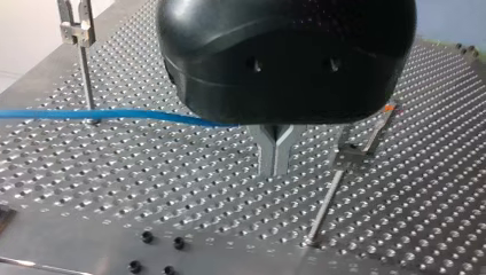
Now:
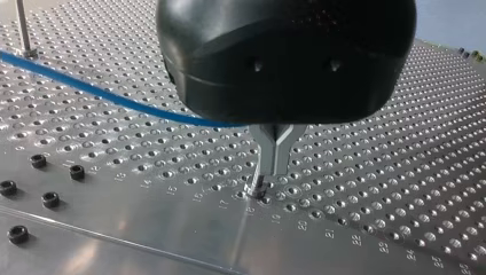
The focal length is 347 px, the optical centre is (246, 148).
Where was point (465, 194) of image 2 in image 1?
[473, 217]
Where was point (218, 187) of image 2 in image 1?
[283, 240]
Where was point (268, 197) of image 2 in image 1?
[323, 245]
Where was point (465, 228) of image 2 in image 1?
[474, 251]
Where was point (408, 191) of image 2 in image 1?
[428, 221]
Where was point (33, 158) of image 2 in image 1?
[143, 235]
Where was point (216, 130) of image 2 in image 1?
[267, 180]
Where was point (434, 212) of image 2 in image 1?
[449, 239]
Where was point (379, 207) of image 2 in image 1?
[407, 241]
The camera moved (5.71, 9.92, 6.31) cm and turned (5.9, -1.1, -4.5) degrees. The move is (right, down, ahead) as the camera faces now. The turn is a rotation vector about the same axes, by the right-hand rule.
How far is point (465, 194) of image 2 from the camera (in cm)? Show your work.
Same point in image 1: (473, 217)
Lens distortion: small
With the camera's turn undone = (473, 217) rotated by (-5.9, 1.1, 4.5) degrees = (482, 275)
Disparity in y = 275 - 194 = 81 px
Pixels from centre = 275 - 148 = 127 px
Depth = (focal length * move down - pixels from centre * move ahead) / disparity = (347 * 9.92 - 127 * 6.31) / 81 = (3442.24 - 801.37) / 81 = 2640.87 / 81 = 32.6 cm
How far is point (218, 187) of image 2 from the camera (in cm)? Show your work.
Same point in image 1: (283, 240)
Lens distortion: small
With the camera's turn undone = (283, 240) rotated by (-5.9, 1.1, 4.5) degrees = (282, 283)
Disparity in y = 283 - 187 = 96 px
Pixels from centre = 283 - 148 = 135 px
Depth = (focal length * move down - pixels from centre * move ahead) / disparity = (347 * 9.92 - 135 * 6.31) / 96 = (3442.24 - 851.85) / 96 = 2590.39 / 96 = 27.0 cm
